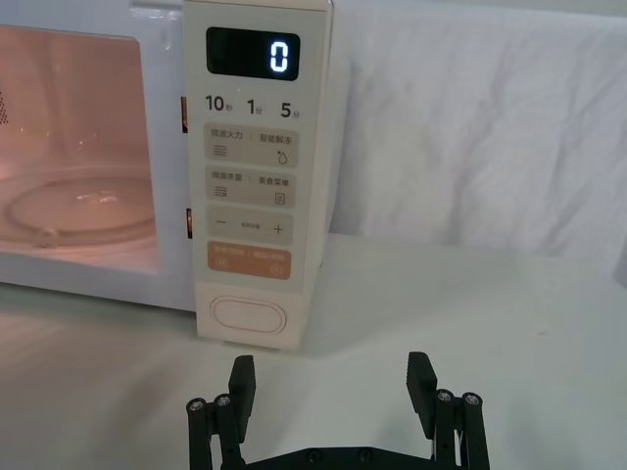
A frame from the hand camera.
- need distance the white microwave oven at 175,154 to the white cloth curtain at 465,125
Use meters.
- About 0.425 metres.
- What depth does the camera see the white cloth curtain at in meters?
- About 0.528 metres.
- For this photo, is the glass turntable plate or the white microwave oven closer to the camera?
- The white microwave oven.
